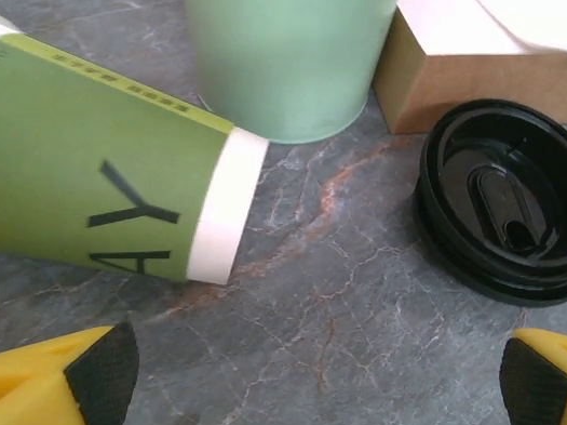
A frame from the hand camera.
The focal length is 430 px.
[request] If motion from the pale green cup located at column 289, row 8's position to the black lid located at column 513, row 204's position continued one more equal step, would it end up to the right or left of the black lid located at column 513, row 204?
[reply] Right
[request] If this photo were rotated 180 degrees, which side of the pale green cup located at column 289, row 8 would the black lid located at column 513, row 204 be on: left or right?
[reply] Left
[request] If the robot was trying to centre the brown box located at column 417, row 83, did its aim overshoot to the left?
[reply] Yes
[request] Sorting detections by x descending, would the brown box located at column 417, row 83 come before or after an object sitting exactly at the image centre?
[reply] Before
